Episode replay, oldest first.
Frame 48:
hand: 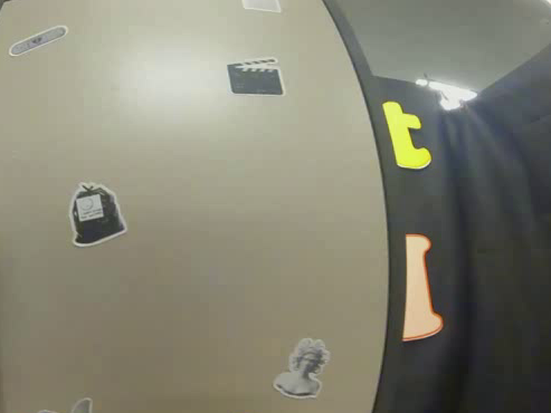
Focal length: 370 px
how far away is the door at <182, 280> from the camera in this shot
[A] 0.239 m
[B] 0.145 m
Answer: A
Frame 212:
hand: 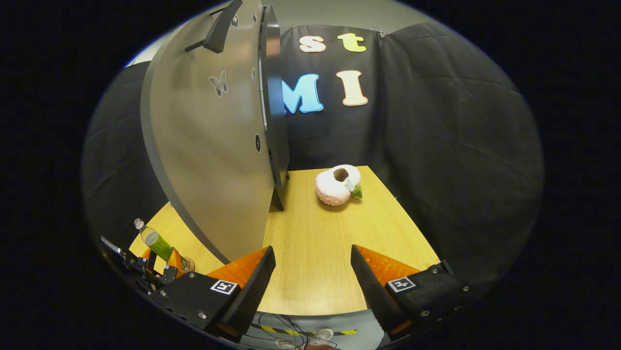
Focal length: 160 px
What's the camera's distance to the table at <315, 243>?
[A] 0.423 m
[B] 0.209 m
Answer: A
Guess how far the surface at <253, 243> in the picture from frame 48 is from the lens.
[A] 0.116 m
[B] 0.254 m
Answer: B
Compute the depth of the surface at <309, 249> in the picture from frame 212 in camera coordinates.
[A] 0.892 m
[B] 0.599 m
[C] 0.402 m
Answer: C
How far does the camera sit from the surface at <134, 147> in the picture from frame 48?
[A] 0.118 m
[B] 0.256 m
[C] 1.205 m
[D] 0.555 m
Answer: B
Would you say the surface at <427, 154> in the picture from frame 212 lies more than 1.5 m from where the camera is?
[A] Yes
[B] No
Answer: B
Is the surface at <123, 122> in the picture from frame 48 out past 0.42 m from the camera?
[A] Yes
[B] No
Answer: B
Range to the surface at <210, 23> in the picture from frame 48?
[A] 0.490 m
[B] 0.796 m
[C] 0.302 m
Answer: C
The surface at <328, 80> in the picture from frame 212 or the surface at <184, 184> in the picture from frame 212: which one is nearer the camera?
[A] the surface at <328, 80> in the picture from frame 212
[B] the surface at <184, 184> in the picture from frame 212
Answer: B
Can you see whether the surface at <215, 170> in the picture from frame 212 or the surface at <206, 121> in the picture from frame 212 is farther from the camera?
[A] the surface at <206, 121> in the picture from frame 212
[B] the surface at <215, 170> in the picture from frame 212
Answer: B
